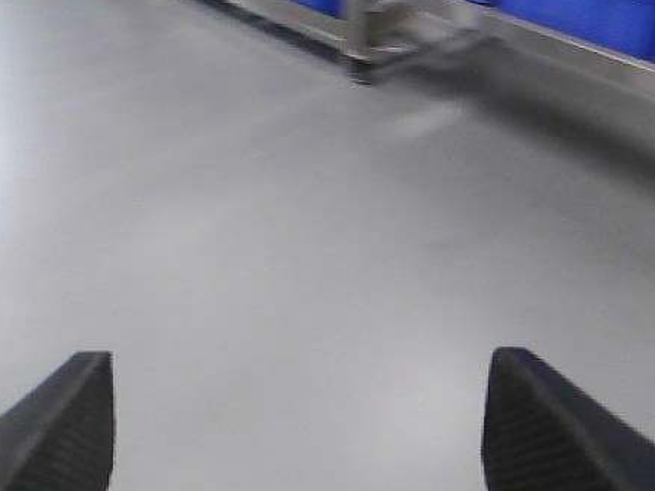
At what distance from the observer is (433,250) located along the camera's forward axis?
1821mm

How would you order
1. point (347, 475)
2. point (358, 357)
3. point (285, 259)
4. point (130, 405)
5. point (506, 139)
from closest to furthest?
point (347, 475) < point (130, 405) < point (358, 357) < point (285, 259) < point (506, 139)

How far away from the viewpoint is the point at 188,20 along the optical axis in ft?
9.72

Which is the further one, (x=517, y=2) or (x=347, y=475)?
(x=517, y=2)

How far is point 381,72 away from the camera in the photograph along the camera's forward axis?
2611 millimetres

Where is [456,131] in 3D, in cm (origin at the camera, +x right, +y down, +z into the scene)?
(40.1, -35.7, 230.7)

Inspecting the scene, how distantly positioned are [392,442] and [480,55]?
1.82 meters

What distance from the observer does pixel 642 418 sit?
142.5 centimetres

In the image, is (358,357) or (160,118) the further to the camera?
(160,118)

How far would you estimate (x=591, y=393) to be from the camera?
1469 millimetres

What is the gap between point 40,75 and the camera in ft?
8.33

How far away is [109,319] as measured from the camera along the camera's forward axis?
1594mm

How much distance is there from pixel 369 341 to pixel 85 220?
0.82 metres

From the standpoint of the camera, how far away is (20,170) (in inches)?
80.81

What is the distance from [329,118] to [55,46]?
3.754ft

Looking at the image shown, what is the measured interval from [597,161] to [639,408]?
3.088ft

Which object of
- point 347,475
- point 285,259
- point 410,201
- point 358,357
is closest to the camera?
point 347,475

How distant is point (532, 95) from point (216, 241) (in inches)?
50.85

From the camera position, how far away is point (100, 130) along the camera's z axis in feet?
7.36

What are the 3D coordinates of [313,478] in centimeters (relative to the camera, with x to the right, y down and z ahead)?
(-2.5, 40.4, 129.7)

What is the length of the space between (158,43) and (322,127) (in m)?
0.89

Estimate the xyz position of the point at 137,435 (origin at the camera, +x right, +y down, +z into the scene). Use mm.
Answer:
(-349, 348, 1355)
